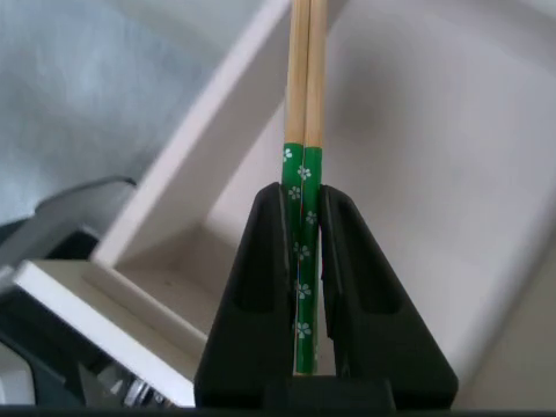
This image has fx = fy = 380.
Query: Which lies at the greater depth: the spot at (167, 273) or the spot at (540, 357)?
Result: The spot at (167, 273)
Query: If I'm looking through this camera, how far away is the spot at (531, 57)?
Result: 41.4 cm
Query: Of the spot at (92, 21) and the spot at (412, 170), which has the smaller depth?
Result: The spot at (412, 170)
